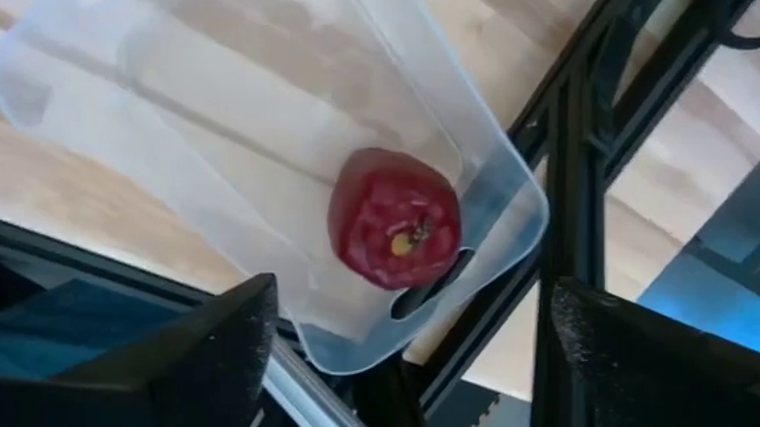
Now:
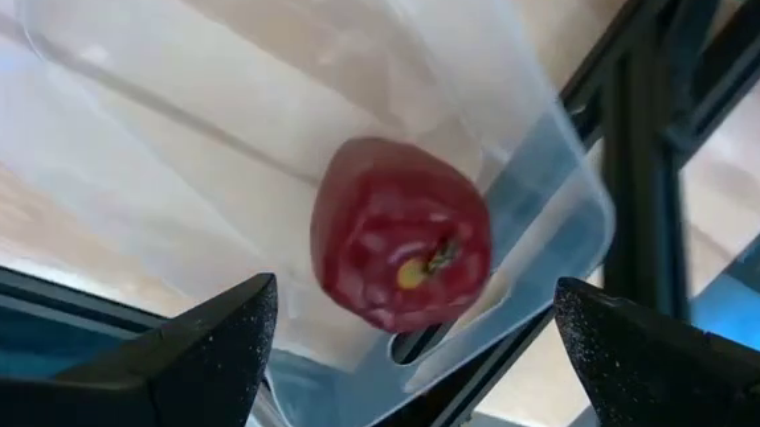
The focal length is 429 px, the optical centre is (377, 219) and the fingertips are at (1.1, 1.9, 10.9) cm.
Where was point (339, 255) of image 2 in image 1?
[349, 232]
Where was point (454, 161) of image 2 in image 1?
[437, 165]
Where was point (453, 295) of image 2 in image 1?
[431, 260]
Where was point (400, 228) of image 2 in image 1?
[392, 211]
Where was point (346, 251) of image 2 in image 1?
[354, 229]
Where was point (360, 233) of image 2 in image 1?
[365, 216]
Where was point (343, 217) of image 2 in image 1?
[352, 205]
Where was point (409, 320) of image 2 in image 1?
[400, 278]
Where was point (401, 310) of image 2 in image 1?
[394, 270]
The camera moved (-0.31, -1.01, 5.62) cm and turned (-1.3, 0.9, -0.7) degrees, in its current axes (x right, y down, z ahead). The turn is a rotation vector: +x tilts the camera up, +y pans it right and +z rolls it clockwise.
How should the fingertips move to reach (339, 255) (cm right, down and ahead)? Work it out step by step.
Match in image 1: (349, 232)
Lens distortion: small
Corrected for the turn = (349, 232) rotated by (1.3, -0.9, 0.7) degrees = (342, 222)
Disparity in y = 222 − 255 = -33 px
Pixels from centre = 222 − 219 = 3 px
Depth = (focal length × move down − pixels from centre × move ahead) / disparity = (429 × (-1.01) − 3 × 5.62) / (-33) = (-433.29 − 16.86) / (-33) = -450.15 / (-33) = 13.6 cm
Right of the camera = (x − centre x) × depth / focal length = (339 − 377) × 13.6 / 429 = -1.2 cm
Down from the camera = (y − centre y) × depth / focal length = (255 − 219) × 13.6 / 429 = 1.1 cm
From the fingertips = (right, down, depth) − fingertips = (-1.2, 1.1, 13.6) − (1.1, 1.9, 10.9) = (-2.3, -0.8, 2.7) cm
Between the fingers? no
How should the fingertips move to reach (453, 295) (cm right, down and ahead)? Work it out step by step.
Match in image 1: (431, 260)
Lens distortion: small
Corrected for the turn = (431, 260) rotated by (1.3, -0.9, 0.7) degrees = (424, 251)
Disparity in y = 251 − 295 = -44 px
Pixels from centre = 251 − 219 = 32 px
Depth = (focal length × move down − pixels from centre × move ahead) / disparity = (429 × (-1.01) − 32 × 5.62) / (-44) = (-433.29 − 179.84) / (-44) = -613.13 / (-44) = 13.9 cm
Right of the camera = (x − centre x) × depth / focal length = (453 − 377) × 13.9 / 429 = 2.5 cm
Down from the camera = (y − centre y) × depth / focal length = (295 − 219) × 13.9 / 429 = 2.5 cm
From the fingertips = (right, down, depth) − fingertips = (2.5, 2.5, 13.9) − (1.1, 1.9, 10.9) = (1.4, 0.6, 3.0) cm
Between the fingers? no
